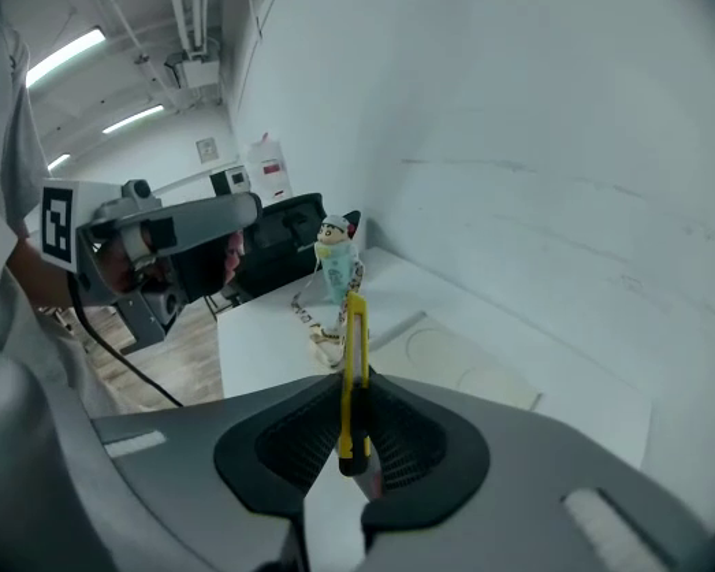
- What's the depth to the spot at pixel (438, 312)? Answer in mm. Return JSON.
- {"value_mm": 469}
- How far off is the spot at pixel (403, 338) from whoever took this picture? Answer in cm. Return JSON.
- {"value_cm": 34}
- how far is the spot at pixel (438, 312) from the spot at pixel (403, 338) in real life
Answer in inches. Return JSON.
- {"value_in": 7}
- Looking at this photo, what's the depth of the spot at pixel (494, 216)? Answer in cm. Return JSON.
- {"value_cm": 37}
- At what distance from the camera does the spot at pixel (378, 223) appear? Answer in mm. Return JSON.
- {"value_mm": 726}
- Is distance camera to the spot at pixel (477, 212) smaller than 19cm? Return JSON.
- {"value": false}
